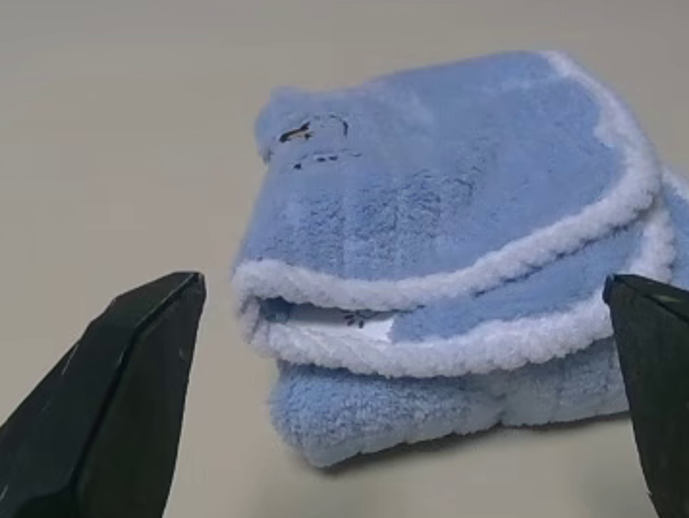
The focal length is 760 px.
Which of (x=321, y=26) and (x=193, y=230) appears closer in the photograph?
(x=193, y=230)

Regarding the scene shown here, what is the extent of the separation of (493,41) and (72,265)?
0.272 m

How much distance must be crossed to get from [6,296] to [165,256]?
51 millimetres

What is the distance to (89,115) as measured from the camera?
356mm

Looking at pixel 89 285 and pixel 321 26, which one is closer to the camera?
pixel 89 285

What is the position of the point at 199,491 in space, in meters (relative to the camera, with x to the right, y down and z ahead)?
(-0.033, 0.053, 0.174)

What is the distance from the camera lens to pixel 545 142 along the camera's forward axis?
214 mm

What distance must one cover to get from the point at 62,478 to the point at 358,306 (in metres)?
0.096

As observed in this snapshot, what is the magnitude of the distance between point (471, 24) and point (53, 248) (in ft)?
0.945

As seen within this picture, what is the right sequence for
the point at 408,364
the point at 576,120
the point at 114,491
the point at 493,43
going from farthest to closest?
the point at 493,43 → the point at 576,120 → the point at 408,364 → the point at 114,491

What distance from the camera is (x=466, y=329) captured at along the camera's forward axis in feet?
0.530

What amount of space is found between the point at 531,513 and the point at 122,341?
0.109 metres

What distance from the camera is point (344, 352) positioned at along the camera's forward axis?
0.522 feet

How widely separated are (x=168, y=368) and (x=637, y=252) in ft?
0.364

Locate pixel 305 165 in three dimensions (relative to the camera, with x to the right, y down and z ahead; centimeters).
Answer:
(-1.1, -2.6, 21.0)

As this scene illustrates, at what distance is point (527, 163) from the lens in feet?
0.676

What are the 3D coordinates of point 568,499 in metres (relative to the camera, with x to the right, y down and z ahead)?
(0.048, 0.052, 0.167)

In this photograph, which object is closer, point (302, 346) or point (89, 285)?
point (302, 346)

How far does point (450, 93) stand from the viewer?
0.253 meters

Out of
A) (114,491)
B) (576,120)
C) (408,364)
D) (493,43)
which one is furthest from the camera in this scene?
(493,43)

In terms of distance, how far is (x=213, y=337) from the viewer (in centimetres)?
21.9

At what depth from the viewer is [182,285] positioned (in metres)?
0.107

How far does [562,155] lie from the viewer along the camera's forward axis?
207mm
